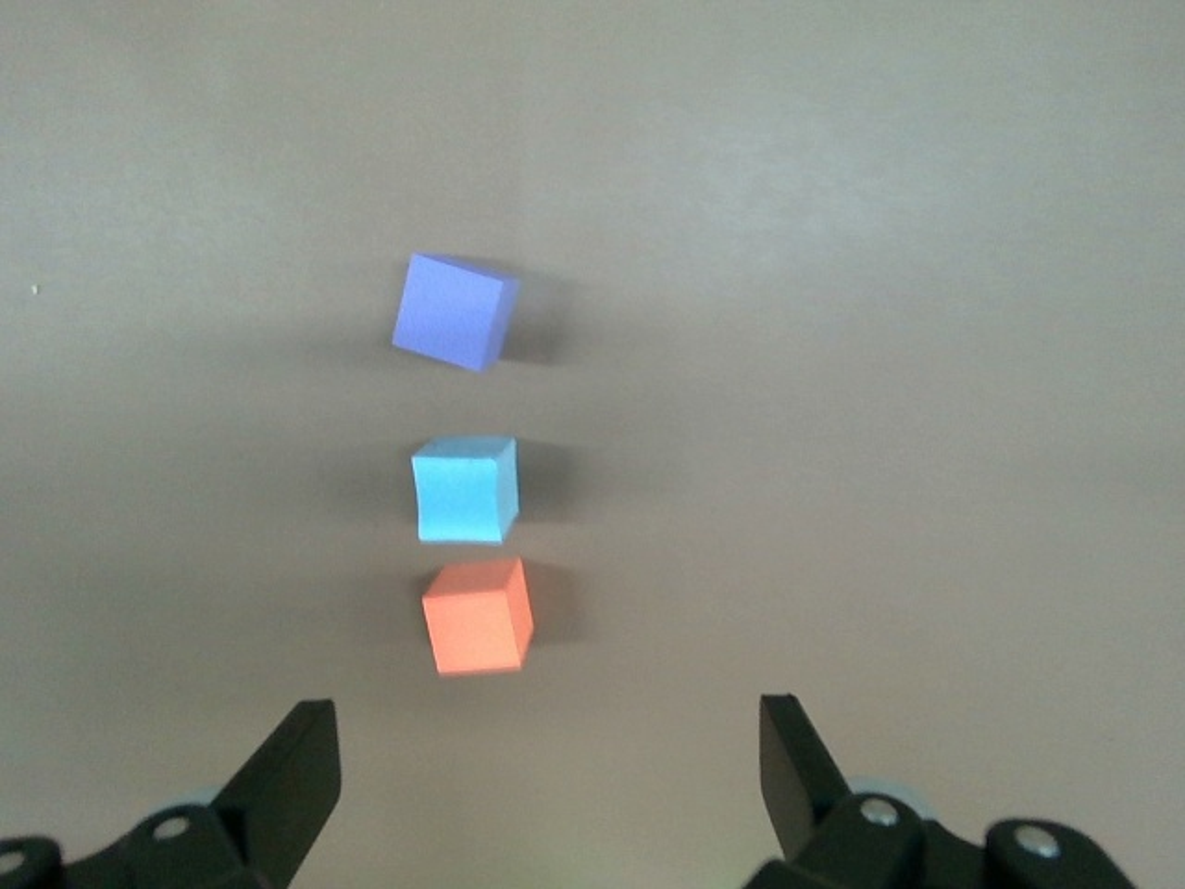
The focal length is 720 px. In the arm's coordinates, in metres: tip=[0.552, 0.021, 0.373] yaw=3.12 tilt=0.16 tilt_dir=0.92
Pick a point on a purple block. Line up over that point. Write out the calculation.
Purple block: at (454, 312)
Going straight down, the gripper lands at: (627, 401)
Offset right in the picture ~ -0.112 m
Offset up in the picture ~ 0.070 m
Picture right, in the arm's axes = (cos(yaw), sin(yaw)) = (cos(3.12), sin(3.12)) = (-1.000, 0.022)
Picture up, in the arm's axes = (-sin(yaw), cos(yaw)) = (-0.022, -1.000)
Move = offset right * picture right + offset up * picture up = -0.112 * (-1.000, 0.022) + 0.070 * (-0.022, -1.000) = (0.110, -0.072) m
New position = tip + move = (0.552, 0.021) + (0.110, -0.072) = (0.662, -0.051) m
Length of the move = sqrt(0.110**2 + (-0.072)**2) = 0.131 m
Lined up already (within 0.02 m)? 0.131 >= 0.02, so no
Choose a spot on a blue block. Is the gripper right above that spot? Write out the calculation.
Blue block: at (465, 489)
Going straight down, the gripper lands at: (627, 401)
Offset right in the picture ~ -0.109 m
Offset up in the picture ~ -0.051 m
Picture right, in the arm's axes = (cos(yaw), sin(yaw)) = (cos(3.12), sin(3.12)) = (-1.000, 0.022)
Picture up, in the arm's axes = (-sin(yaw), cos(yaw)) = (-0.022, -1.000)
Move = offset right * picture right + offset up * picture up = -0.109 * (-1.000, 0.022) + (-0.051) * (-0.022, -1.000) = (0.110, 0.049) m
New position = tip + move = (0.552, 0.021) + (0.110, 0.049) = (0.662, 0.070) m
Length of the move = sqrt(0.110**2 + 0.049**2) = 0.120 m
Lined up (within 0.02 m)? 0.120 >= 0.02, so no
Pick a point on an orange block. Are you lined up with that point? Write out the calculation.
Orange block: at (478, 617)
Going straight down, the gripper lands at: (627, 401)
Offset right in the picture ~ -0.105 m
Offset up in the picture ~ -0.148 m
Picture right, in the arm's axes = (cos(yaw), sin(yaw)) = (cos(3.12), sin(3.12)) = (-1.000, 0.022)
Picture up, in the arm's axes = (-sin(yaw), cos(yaw)) = (-0.022, -1.000)
Move = offset right * picture right + offset up * picture up = -0.105 * (-1.000, 0.022) + (-0.148) * (-0.022, -1.000) = (0.108, 0.146) m
New position = tip + move = (0.552, 0.021) + (0.108, 0.146) = (0.660, 0.167) m
Length of the move = sqrt(0.108**2 + 0.146**2) = 0.182 m
Lined up (within 0.02 m)? 0.182 >= 0.02, so no
